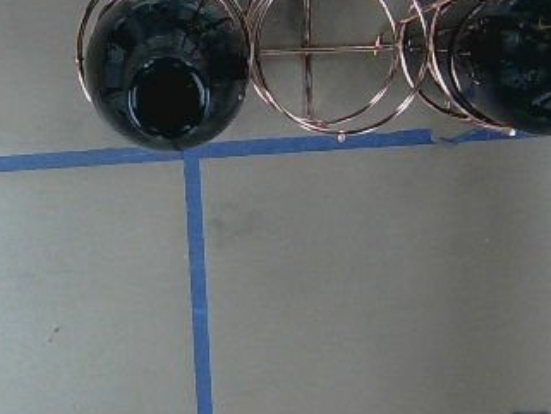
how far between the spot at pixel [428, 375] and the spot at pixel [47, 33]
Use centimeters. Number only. 33.1
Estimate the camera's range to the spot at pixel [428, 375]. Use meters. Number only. 0.544
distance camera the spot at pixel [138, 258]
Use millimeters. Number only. 509
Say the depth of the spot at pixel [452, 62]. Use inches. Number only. 15.3
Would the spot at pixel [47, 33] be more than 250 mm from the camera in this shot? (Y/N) Y
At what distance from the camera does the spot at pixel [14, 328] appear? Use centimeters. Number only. 50.8
